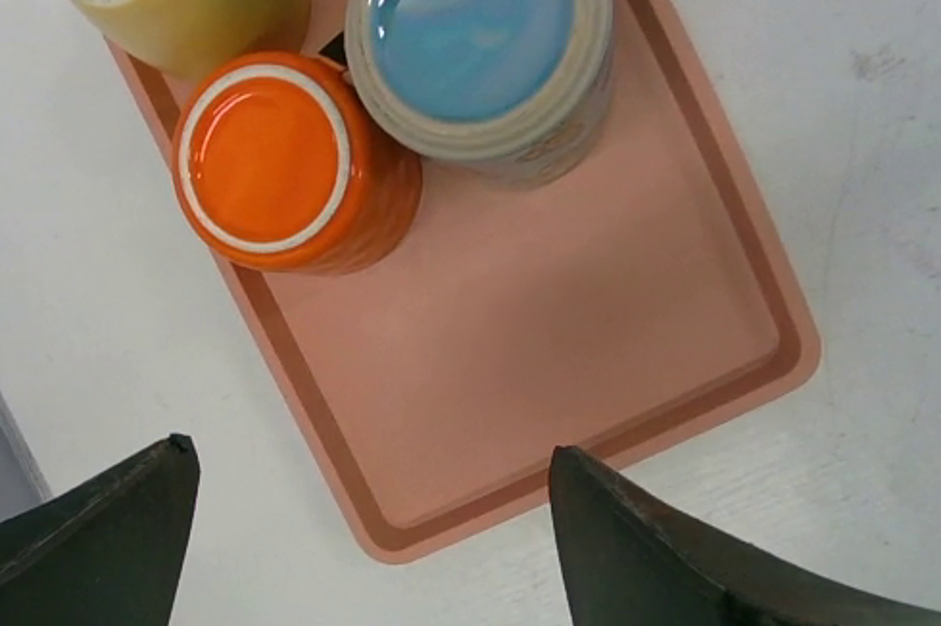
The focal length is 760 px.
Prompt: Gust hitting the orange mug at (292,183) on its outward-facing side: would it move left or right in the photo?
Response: right

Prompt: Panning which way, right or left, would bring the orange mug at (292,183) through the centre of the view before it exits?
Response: left

